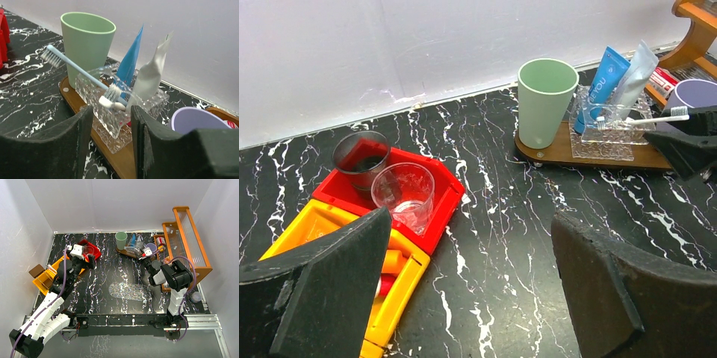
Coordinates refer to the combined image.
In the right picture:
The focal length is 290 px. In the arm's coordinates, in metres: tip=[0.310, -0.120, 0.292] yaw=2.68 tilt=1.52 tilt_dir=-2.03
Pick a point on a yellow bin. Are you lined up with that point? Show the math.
Yellow bin: pixel (316, 221)
Where the gripper would land if lowered straight down: (475, 328)
Offset right in the picture ≈ -0.216 m
Offset up in the picture ≈ 0.118 m
Picture right, in the arm's axes = (cos(yaw), sin(yaw)) = (cos(2.68), sin(2.68)) = (-0.895, 0.445)
Picture up, in the arm's axes = (-sin(yaw), cos(yaw)) = (-0.445, -0.895)
Move = offset right × picture right + offset up × picture up = -0.216 × (-0.895, 0.445) + 0.118 × (-0.445, -0.895) = (0.141, -0.202) m
Goal = tip + move = (0.310, -0.120) + (0.141, -0.202) = (0.451, -0.322) m
Distance to move = √(0.141² + (-0.202)²) = 0.246 m
Lined up (within 0.02 m)? 0.246 ≥ 0.02, so no
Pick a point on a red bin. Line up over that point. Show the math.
Red bin: pixel (437, 205)
Where the gripper would land if lowered straight down: (475, 328)
Offset right in the picture ≈ -0.053 m
Offset up in the picture ≈ 0.154 m
Picture right, in the arm's axes = (cos(yaw), sin(yaw)) = (cos(2.68), sin(2.68)) = (-0.895, 0.445)
Picture up, in the arm's axes = (-sin(yaw), cos(yaw)) = (-0.445, -0.895)
Move = offset right × picture right + offset up × picture up = -0.053 × (-0.895, 0.445) + 0.154 × (-0.445, -0.895) = (-0.021, -0.161) m
Goal = tip + move = (0.310, -0.120) + (-0.021, -0.161) = (0.289, -0.281) m
Distance to move = √((-0.021)² + (-0.161)²) = 0.162 m
Already lined up (within 0.02 m)? 0.162 ≥ 0.02, so no
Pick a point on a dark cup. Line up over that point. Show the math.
Dark cup: pixel (361, 153)
Where the gripper would land if lowered straight down: (475, 328)
Offset right in the picture ≈ -0.177 m
Offset up in the picture ≈ 0.232 m
Picture right, in the arm's axes = (cos(yaw), sin(yaw)) = (cos(2.68), sin(2.68)) = (-0.895, 0.445)
Picture up, in the arm's axes = (-sin(yaw), cos(yaw)) = (-0.445, -0.895)
Move = offset right × picture right + offset up × picture up = -0.177 × (-0.895, 0.445) + 0.232 × (-0.445, -0.895) = (0.055, -0.286) m
Goal = tip + move = (0.310, -0.120) + (0.055, -0.286) = (0.365, -0.406) m
Distance to move = √(0.055² + (-0.286)²) = 0.291 m
Already lined up (within 0.02 m)? 0.291 ≥ 0.02, so no
